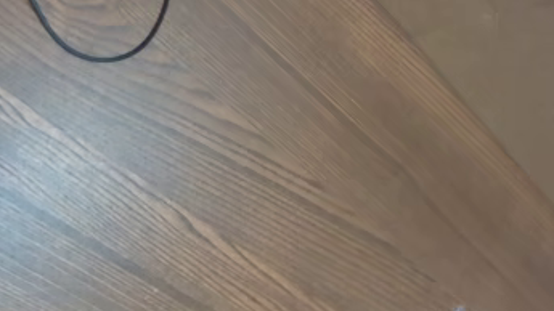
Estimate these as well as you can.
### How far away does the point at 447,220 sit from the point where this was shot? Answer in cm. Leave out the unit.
80.9

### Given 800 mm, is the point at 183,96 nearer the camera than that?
yes

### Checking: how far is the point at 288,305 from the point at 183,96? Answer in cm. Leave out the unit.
27.3

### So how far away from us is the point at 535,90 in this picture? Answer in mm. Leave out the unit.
756

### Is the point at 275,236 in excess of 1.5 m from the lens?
no

